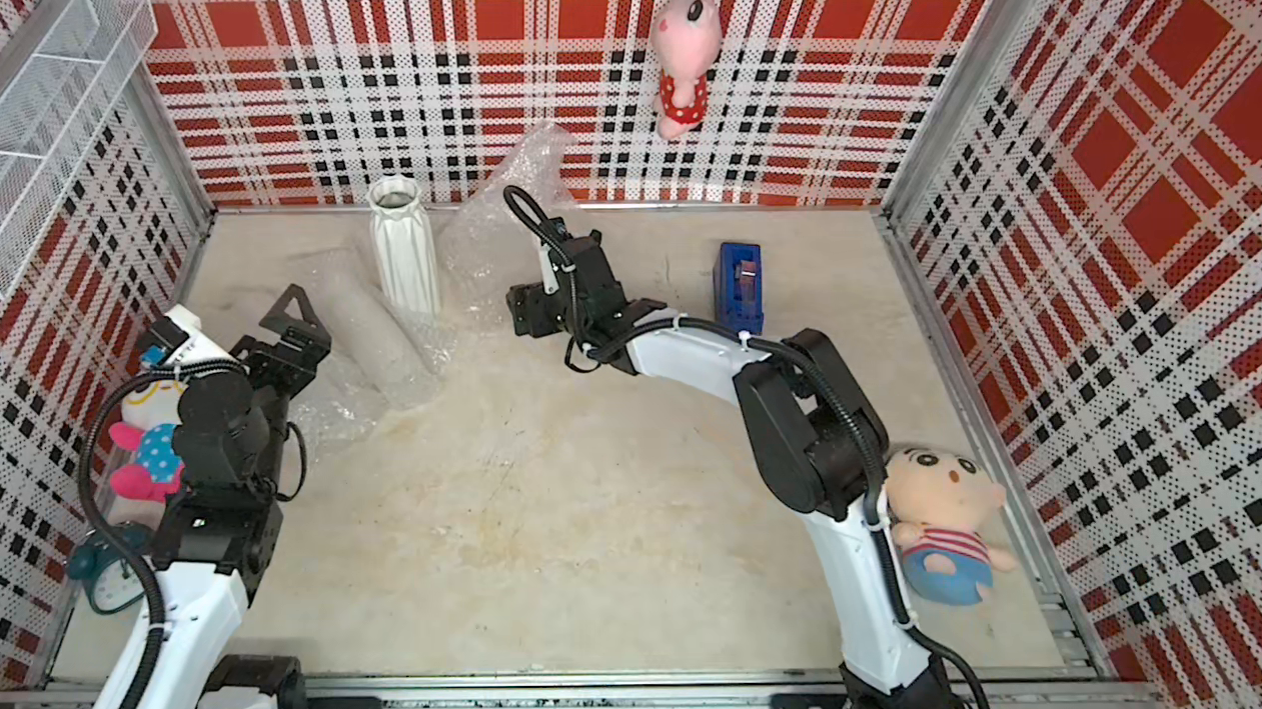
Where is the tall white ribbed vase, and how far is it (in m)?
(401, 239), 0.942 m
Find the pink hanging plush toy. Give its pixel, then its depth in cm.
(687, 22), 91.7 cm
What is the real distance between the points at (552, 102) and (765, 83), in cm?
32.1
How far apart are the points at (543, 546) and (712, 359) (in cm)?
36.3
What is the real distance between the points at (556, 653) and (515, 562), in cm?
10.8
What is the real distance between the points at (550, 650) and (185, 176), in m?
0.891
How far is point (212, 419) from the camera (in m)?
0.563
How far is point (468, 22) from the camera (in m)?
1.018
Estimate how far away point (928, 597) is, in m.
0.838
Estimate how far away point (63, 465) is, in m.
0.908
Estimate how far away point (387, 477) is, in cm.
93.9
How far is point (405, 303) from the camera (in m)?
1.039
